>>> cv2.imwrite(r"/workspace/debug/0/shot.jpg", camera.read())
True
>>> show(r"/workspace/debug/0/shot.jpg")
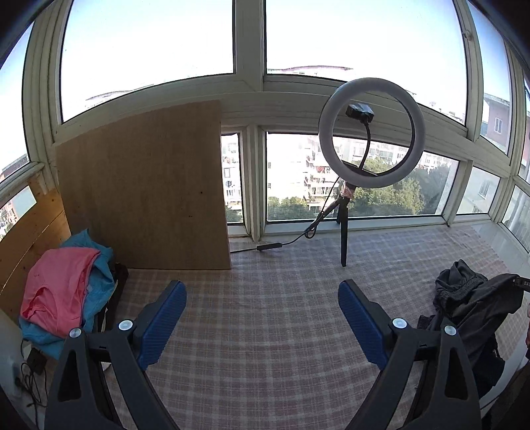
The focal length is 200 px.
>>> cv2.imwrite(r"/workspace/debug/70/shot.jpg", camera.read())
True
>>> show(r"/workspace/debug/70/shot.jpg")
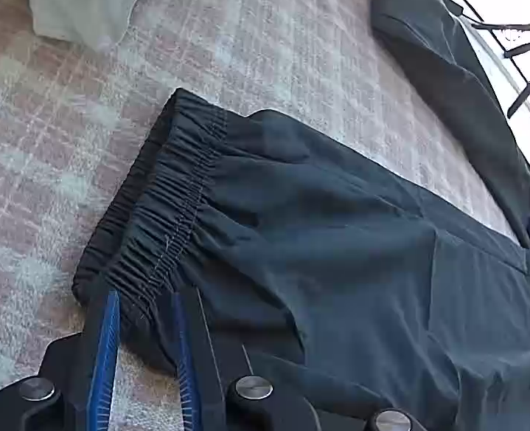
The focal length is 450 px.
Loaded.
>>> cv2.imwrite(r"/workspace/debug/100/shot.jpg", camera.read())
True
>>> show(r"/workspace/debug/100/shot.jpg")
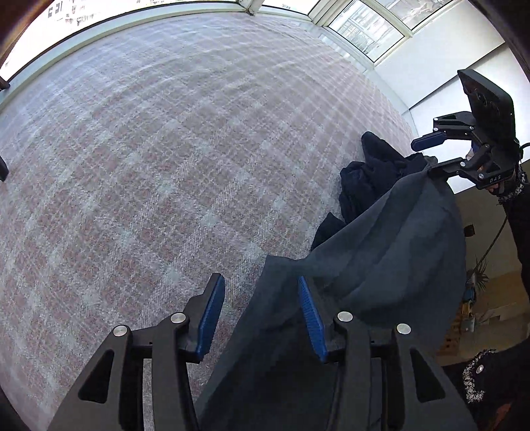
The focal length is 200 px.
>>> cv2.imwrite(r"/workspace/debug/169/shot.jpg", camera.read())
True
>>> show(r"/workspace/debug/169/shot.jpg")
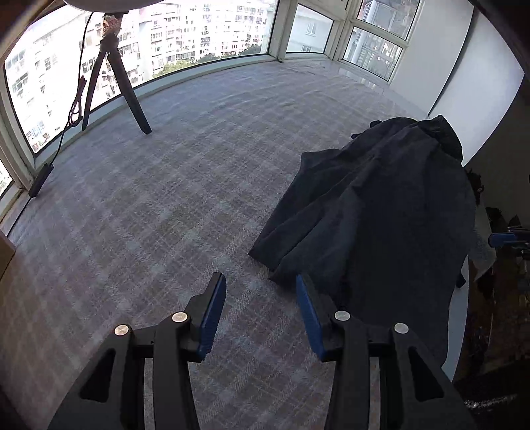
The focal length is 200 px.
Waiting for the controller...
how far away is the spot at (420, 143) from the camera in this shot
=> 22.6 cm
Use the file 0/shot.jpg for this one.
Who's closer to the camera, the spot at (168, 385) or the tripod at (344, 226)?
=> the spot at (168, 385)
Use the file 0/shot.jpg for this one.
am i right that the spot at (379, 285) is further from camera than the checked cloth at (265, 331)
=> yes
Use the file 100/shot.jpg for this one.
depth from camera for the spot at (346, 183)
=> 19.0 cm
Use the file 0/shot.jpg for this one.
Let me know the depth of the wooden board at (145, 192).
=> 41.3 cm
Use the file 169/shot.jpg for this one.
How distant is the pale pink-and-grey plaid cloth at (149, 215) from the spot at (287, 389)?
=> 21.6 cm
